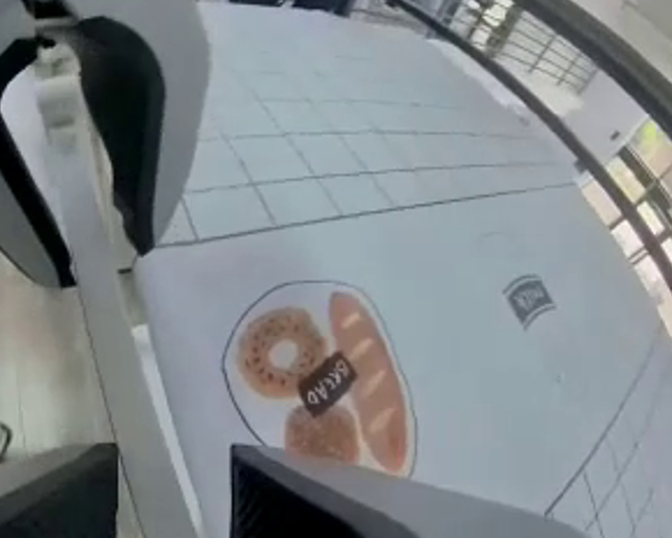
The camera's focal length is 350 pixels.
farther-by the spot at pixel (x=404, y=86) vs the spot at pixel (x=212, y=515): 42.4 cm
the spot at pixel (x=397, y=151) depth value: 44.0 cm
the spot at pixel (x=332, y=286) depth value: 28.2 cm
depth at the spot at pixel (x=471, y=168): 50.2 cm
depth excess of the spot at pixel (x=54, y=434) over the spot at pixel (x=436, y=291): 28.6 cm
